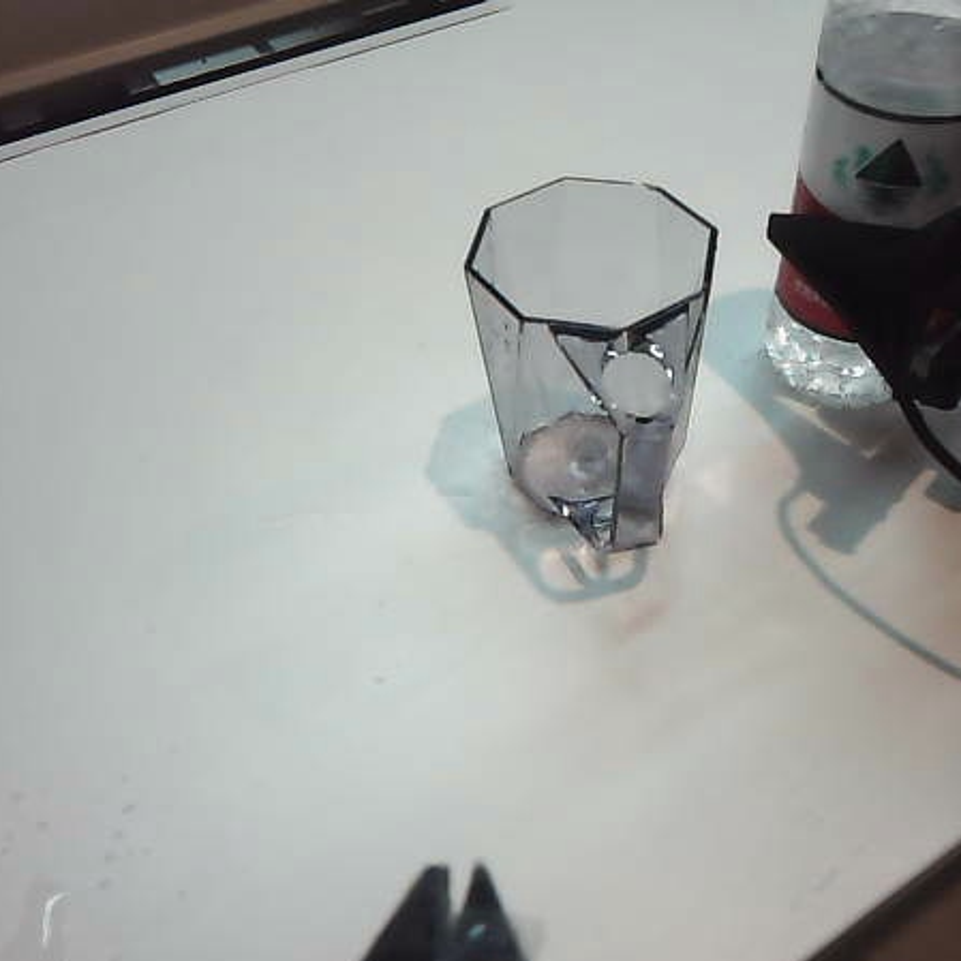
Tell me the gap between the fingertips and the bottle located at (914,75).

Approximately 30.3cm

